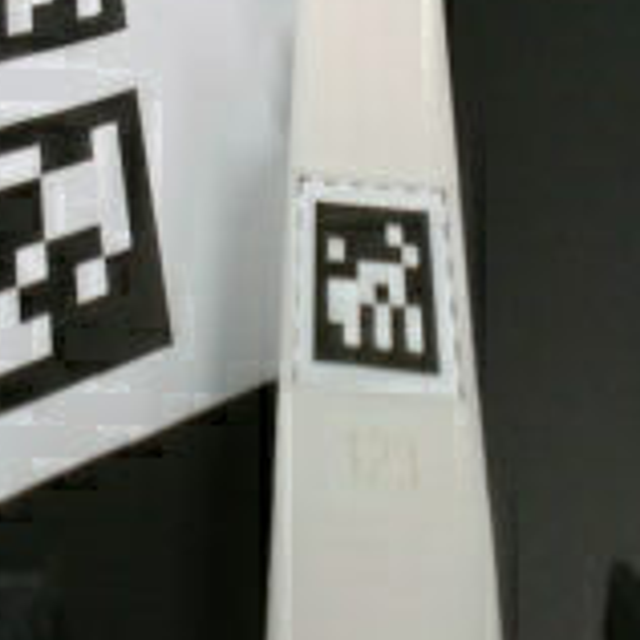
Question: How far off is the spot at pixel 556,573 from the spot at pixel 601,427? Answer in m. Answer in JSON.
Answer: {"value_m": 0.023}

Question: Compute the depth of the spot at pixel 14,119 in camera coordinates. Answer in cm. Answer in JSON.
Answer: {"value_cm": 15.5}

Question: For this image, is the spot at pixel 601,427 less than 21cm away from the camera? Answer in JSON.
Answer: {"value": true}

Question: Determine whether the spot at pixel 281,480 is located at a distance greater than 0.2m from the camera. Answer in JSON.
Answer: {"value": false}

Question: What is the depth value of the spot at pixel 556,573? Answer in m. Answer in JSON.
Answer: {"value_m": 0.121}

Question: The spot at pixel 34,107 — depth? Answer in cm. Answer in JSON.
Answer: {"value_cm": 15.7}

